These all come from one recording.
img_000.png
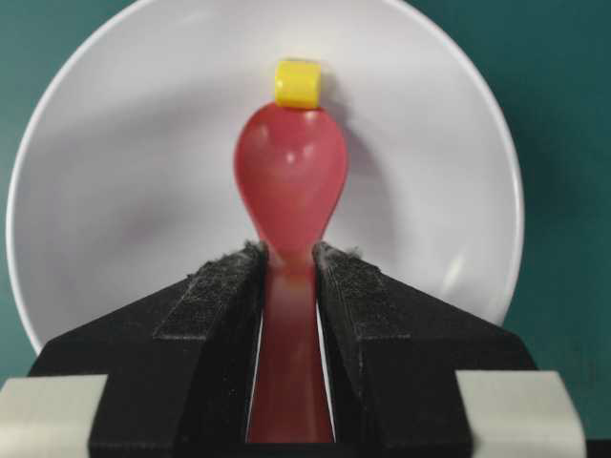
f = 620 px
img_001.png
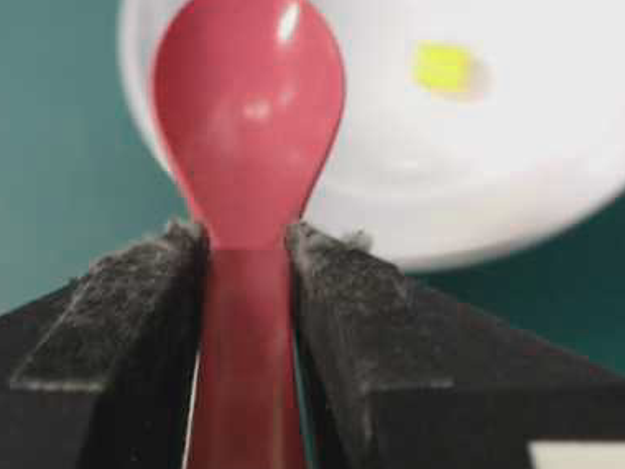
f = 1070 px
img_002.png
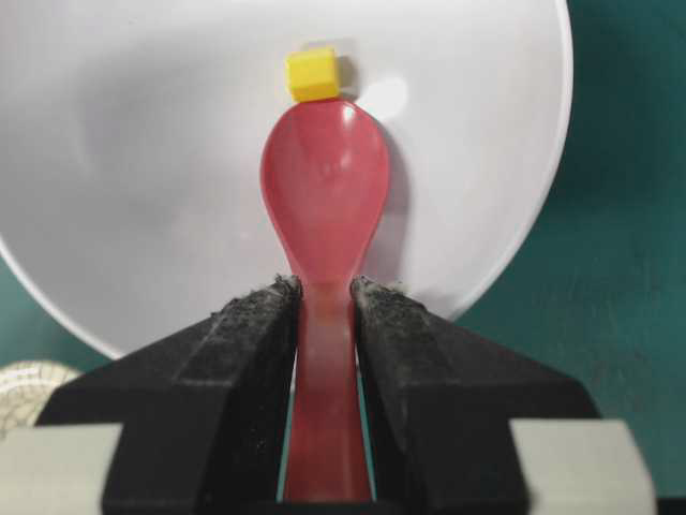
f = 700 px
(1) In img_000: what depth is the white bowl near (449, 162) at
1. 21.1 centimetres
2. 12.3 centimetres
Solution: 1
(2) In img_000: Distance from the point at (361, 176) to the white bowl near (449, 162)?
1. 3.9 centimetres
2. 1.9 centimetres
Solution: 1
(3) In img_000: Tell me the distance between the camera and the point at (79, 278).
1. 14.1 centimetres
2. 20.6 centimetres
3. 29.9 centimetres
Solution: 2
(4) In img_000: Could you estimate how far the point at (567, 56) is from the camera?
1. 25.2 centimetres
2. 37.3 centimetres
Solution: 1
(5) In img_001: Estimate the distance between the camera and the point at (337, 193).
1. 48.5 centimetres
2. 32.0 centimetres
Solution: 2
